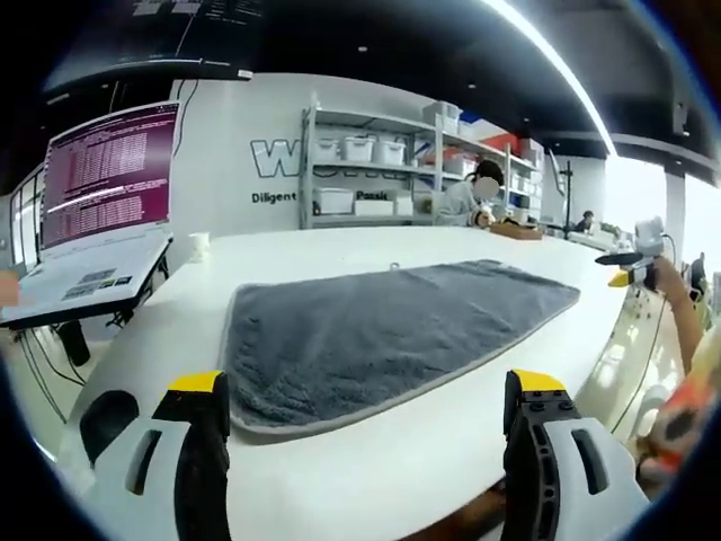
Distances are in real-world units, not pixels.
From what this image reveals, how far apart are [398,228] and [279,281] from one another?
3.095ft

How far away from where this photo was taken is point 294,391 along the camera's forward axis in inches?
7.71

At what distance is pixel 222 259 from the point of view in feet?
2.07

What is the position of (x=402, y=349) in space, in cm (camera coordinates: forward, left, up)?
(26.8, -4.5, -9.5)

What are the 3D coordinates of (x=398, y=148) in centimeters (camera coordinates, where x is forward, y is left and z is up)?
(231.4, -36.0, 130.2)

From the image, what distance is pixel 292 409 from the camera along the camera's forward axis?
172 mm

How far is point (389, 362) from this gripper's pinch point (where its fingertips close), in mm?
135

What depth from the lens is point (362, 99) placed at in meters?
2.53

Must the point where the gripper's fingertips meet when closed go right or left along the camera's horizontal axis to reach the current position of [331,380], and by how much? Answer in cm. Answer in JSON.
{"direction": "left", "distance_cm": 3.0}

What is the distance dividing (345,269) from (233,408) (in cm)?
42.2

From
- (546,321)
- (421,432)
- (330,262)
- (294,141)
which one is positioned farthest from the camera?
(294,141)

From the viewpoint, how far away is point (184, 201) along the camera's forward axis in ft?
6.51

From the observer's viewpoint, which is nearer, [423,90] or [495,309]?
[495,309]

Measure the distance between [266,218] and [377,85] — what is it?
7.626 feet

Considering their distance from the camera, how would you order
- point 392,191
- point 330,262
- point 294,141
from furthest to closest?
point 392,191, point 294,141, point 330,262

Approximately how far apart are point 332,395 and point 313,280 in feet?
0.97

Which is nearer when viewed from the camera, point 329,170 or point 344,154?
point 344,154

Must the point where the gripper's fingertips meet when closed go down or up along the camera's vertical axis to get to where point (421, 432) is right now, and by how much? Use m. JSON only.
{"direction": "down", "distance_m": 0.084}

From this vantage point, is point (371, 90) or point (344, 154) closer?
point (344, 154)

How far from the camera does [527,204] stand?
372.2 cm

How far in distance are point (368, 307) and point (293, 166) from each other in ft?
8.63

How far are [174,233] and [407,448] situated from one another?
2896 millimetres

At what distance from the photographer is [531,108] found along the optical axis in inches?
101.13

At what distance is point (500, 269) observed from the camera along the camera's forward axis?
21.60 inches

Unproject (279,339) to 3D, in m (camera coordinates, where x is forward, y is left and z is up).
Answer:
(0.273, 0.104, -0.086)

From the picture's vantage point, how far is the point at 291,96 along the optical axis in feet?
7.25

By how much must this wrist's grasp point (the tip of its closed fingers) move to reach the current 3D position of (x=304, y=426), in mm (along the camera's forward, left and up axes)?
(34, 46, -76)
